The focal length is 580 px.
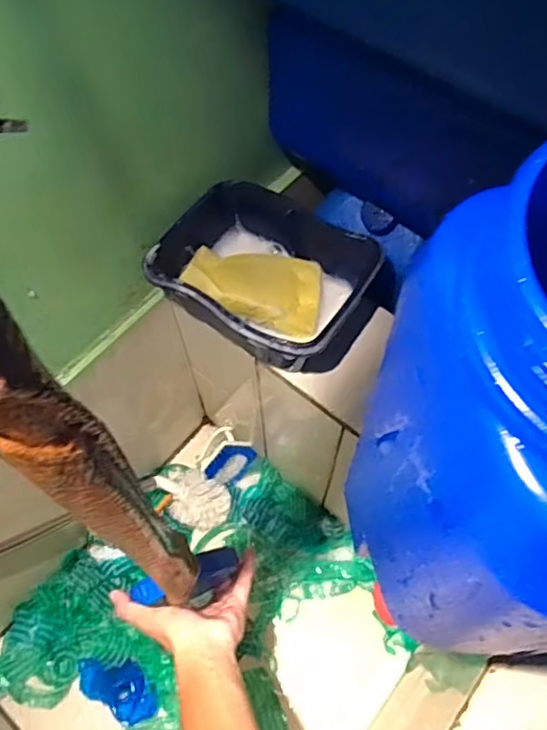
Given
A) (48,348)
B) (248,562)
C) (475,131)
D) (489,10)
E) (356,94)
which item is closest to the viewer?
(489,10)

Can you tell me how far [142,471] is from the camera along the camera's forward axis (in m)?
0.936

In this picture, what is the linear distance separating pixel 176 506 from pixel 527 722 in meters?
0.525

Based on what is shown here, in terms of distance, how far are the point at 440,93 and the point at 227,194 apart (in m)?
0.256

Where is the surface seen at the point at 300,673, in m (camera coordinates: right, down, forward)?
(0.038, 0.429, 0.803)

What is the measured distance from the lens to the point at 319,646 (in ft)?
2.687

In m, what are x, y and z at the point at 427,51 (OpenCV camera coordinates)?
(0.115, -0.235, 0.431)

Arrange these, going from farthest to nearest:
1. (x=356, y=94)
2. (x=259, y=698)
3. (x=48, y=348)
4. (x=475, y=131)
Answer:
(x=259, y=698), (x=48, y=348), (x=356, y=94), (x=475, y=131)

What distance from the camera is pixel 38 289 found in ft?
1.681

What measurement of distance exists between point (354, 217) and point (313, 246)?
2.23 inches

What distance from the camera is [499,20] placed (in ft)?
1.253

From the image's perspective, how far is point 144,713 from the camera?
769 mm

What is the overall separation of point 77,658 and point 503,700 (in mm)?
582

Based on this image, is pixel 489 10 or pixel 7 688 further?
pixel 7 688

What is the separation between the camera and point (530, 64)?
14.99 inches

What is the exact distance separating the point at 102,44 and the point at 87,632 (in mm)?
732

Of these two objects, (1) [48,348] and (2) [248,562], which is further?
(2) [248,562]

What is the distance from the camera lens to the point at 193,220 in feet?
1.985

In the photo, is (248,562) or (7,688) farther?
(7,688)

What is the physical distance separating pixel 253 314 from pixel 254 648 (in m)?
0.486

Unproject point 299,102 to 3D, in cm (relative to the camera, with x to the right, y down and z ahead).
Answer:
(2.5, -25.4, 55.9)

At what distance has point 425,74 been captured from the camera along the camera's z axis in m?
0.445

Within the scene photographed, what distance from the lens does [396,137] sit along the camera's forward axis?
0.508 meters
